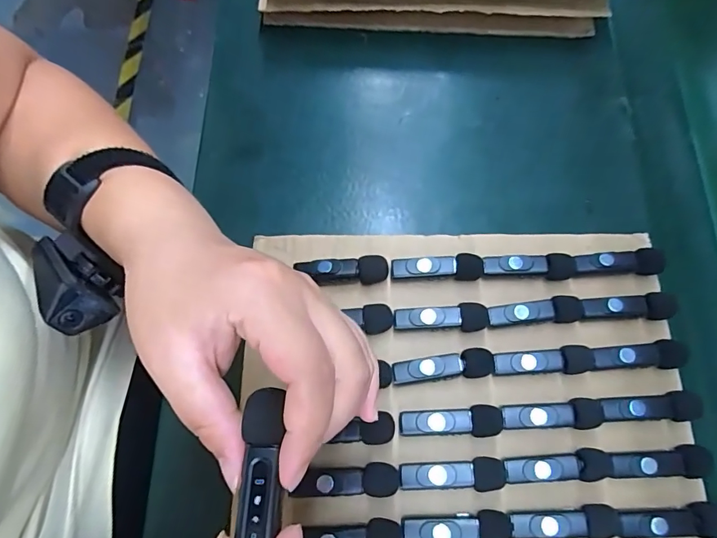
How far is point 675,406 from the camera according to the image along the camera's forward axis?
26.0cm

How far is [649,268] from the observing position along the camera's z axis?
0.293 meters

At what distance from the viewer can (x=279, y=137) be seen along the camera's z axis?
36.5 centimetres

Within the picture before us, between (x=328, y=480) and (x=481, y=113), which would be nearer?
(x=328, y=480)

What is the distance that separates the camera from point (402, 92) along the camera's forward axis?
38.3 centimetres

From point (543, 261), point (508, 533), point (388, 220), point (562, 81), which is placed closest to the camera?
point (508, 533)

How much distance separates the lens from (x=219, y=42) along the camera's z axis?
401 millimetres

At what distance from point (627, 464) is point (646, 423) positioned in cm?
3.1

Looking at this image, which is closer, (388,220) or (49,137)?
(49,137)

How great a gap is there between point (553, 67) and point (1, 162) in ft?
1.355

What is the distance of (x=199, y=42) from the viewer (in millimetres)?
1374

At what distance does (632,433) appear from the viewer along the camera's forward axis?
0.259 m

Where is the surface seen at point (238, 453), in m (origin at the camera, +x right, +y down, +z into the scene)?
(-0.045, 0.070, 0.163)

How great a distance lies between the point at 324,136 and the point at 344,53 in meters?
0.095

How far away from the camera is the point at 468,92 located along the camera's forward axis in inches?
14.97

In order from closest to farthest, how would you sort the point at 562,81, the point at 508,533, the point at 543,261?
the point at 508,533 → the point at 543,261 → the point at 562,81

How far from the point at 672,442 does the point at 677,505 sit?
0.122ft

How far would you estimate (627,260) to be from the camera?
29.4 cm

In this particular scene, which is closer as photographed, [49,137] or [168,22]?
[49,137]

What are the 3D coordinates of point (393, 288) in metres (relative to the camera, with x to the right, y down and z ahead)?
(0.026, 0.015, 0.313)

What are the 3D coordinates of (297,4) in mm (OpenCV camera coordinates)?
(-50, -224, 392)

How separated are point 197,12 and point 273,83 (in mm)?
1222

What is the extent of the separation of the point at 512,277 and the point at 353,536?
199 mm
